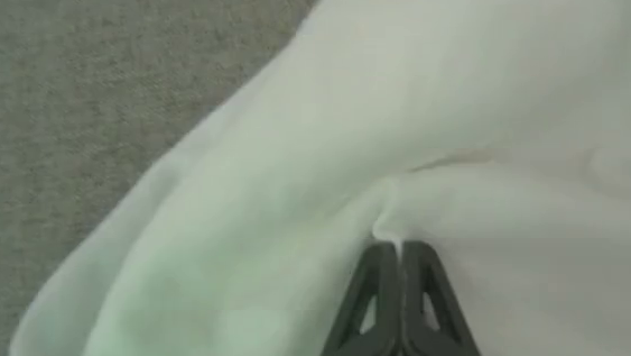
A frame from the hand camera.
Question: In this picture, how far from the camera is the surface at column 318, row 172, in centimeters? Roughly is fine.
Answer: The camera is 15 cm from the surface at column 318, row 172.

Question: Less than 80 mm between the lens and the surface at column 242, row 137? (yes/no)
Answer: No.

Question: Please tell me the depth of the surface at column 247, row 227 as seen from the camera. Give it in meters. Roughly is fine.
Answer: The depth is 0.15 m.

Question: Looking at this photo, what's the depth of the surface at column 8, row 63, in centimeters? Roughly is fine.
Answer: I'd estimate 16 cm.

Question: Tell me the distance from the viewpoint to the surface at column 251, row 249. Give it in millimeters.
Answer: It's roughly 146 mm from the lens.

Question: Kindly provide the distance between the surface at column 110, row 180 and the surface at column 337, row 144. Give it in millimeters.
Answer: Roughly 54 mm.

